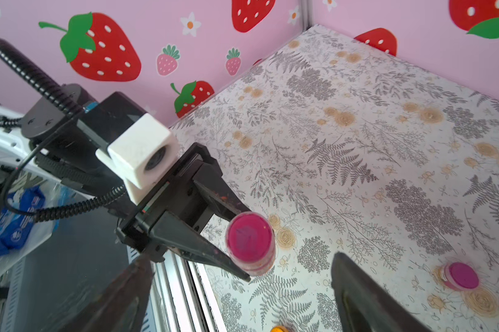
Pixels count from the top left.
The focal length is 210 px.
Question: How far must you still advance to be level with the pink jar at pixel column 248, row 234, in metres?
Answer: 0.036 metres.

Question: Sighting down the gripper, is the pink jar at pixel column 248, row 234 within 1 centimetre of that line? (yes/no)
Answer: No.

